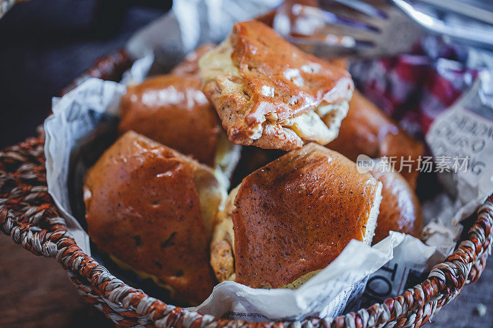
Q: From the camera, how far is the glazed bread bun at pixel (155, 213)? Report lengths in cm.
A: 25.8 centimeters
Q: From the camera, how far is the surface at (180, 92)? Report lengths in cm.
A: 29.6 centimeters
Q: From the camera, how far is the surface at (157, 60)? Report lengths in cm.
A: 38.4 centimeters
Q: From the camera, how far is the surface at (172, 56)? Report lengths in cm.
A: 38.5 centimeters
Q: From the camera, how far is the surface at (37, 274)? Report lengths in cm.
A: 29.3 centimeters
